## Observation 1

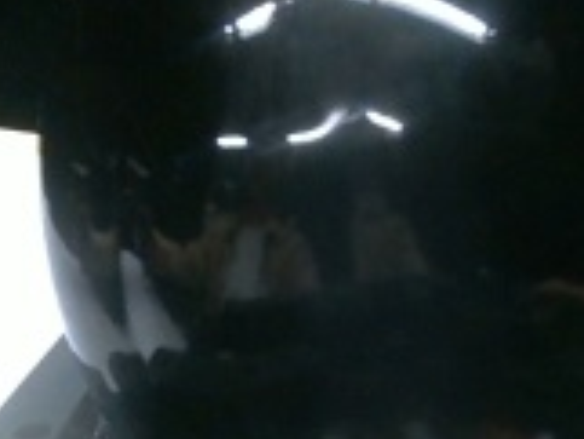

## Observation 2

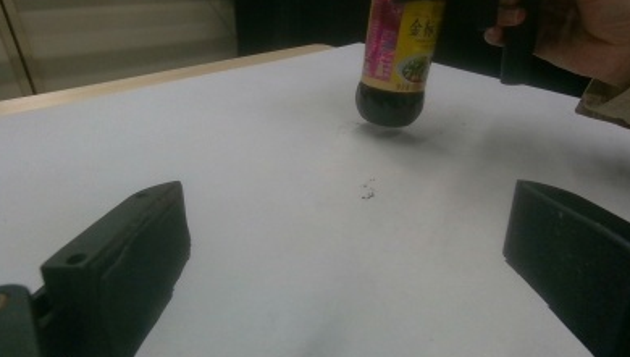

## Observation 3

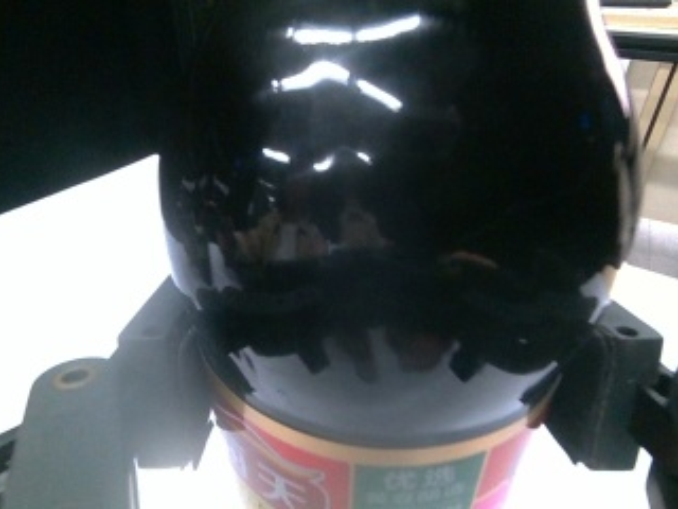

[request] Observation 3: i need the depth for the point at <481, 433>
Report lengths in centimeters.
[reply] 6.2 centimetres
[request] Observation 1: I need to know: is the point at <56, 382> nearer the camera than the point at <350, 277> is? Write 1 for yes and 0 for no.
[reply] 0
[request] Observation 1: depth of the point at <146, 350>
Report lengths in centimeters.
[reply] 5.4 centimetres
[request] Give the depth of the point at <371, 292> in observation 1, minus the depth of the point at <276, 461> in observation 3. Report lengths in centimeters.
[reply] -2.1 centimetres
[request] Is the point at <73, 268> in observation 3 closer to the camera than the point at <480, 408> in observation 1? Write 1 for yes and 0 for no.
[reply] 0
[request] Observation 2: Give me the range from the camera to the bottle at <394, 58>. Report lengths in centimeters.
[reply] 29.4 centimetres
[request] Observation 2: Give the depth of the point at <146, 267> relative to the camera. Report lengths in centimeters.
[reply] 7.1 centimetres
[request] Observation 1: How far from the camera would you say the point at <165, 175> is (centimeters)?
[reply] 5.1 centimetres
